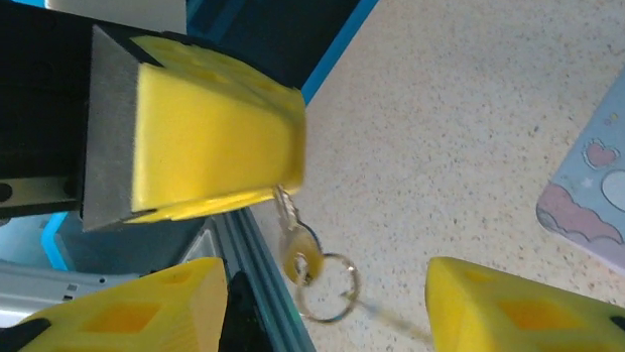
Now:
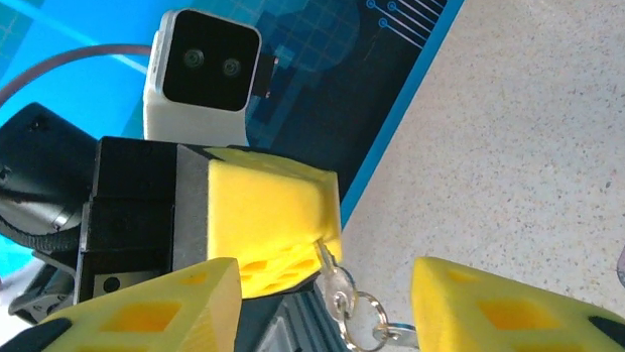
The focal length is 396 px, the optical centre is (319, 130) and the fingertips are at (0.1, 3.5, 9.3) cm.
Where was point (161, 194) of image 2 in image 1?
[69, 85]
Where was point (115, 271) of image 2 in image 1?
[5, 177]
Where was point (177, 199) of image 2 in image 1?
[92, 100]
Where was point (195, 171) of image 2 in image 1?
[118, 72]
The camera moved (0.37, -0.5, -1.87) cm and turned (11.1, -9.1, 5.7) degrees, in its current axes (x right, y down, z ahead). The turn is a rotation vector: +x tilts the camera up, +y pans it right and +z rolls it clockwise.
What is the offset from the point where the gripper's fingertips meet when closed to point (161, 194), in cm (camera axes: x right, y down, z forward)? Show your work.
Match in image 1: (69, 85)
Lens distortion: small
Without the rotation = (69, 85) rotated by (-11.1, 9.1, -5.7) degrees = (150, 183)
Shift in x = 150 - 161 = -11 px
Pixels from centre = 150 - 319 = -169 px
Depth = (focal length × move right - pixels from centre × move ahead) / shift = (396 × 0.37 - (-169) × (-1.87)) / (-11) = (146.52 - 316.03) / (-11) = -169.51 / (-11) = 15.4 cm
Right of the camera = (x - centre x) × depth / focal length = (161 - 319) × 15.4 / 396 = -6.1 cm
Down from the camera = (y - centre y) × depth / focal length = (194 - 130) × 15.4 / 396 = 2.5 cm
Offset = (right, down, depth) - fingertips = (-6.1, 2.5, 15.4) - (0.1, 3.5, 9.3) = (-6.2, -1.0, 6.1) cm
Would the fingertips close on that exact spot? no
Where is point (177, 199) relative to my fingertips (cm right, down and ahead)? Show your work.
Match in image 1: (92, 100)
Lens distortion: small
Without the rotation = (92, 100) rotated by (-11.1, 9.1, -5.7) degrees = (170, 195)
Shift in x = 170 - 177 = -7 px, too small to triangulate
Estimated depth ≈ 14.3 cm
Right of the camera = (x - centre x) × depth / focal length = (177 - 319) × 14.3 / 396 = -5.1 cm
Down from the camera = (y - centre y) × depth / focal length = (199 - 130) × 14.3 / 396 = 2.5 cm
Offset = (right, down, depth) - fingertips = (-5.1, 2.5, 14.3) - (0.1, 3.5, 9.3) = (-5.2, -1.0, 5.0) cm
Would the fingertips close on that exact spot? no
